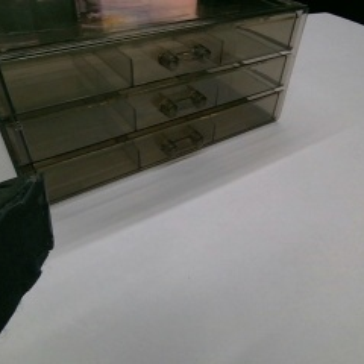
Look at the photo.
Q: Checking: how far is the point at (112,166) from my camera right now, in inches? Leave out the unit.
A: 9.4
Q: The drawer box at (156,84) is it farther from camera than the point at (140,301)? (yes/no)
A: yes
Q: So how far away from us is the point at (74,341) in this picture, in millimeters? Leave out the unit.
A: 165
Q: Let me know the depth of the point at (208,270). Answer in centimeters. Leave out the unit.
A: 19.9
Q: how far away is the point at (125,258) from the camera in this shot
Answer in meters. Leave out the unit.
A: 0.202
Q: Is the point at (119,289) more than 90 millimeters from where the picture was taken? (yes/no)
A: yes
